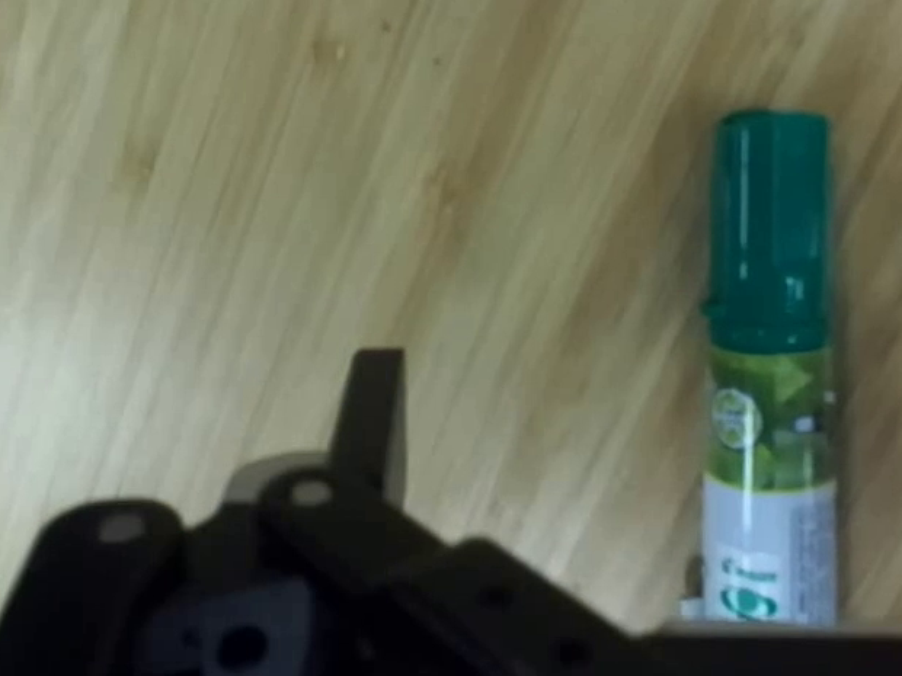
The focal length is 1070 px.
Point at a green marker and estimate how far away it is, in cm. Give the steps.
Position in the image: (773, 384)
Opposite edges: (710, 367), (837, 369)
Apparent size = sqrt((837 - 710)^2 + (369 - 367)^2) = 127 px
Actual size ≈ 1.8 cm
Distance = focal length * actual size / apparent size = 1070 * 1.8 / 127 = 15.2 cm
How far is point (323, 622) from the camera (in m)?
0.109
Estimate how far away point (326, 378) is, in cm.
19.2
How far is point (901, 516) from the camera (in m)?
0.176
